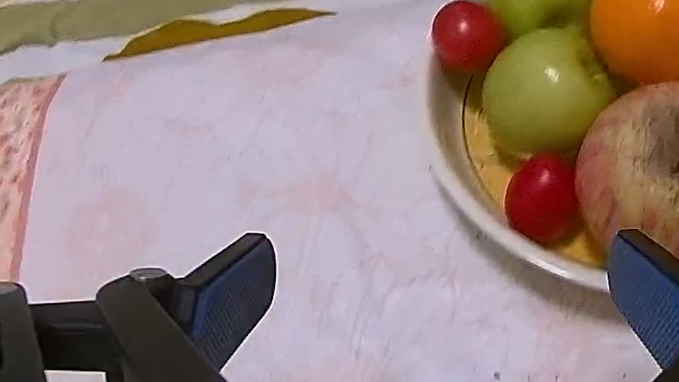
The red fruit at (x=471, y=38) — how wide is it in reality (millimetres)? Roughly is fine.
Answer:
About 31mm
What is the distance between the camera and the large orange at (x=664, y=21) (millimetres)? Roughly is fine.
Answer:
About 249mm
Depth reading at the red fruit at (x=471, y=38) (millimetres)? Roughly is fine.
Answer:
About 287mm
